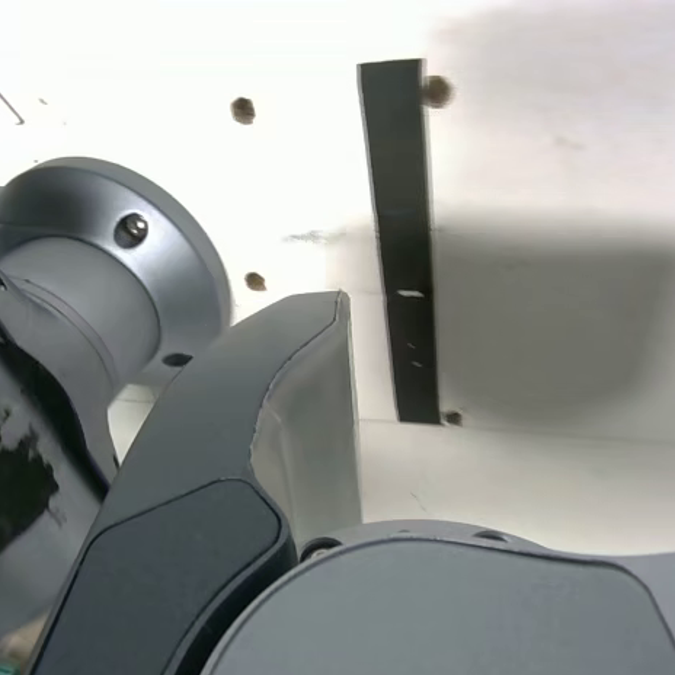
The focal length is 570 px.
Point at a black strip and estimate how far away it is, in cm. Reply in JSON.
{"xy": [390, 86], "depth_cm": 17.4}
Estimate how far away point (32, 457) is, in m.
0.165
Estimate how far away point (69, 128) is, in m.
0.208
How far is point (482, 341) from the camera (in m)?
0.223
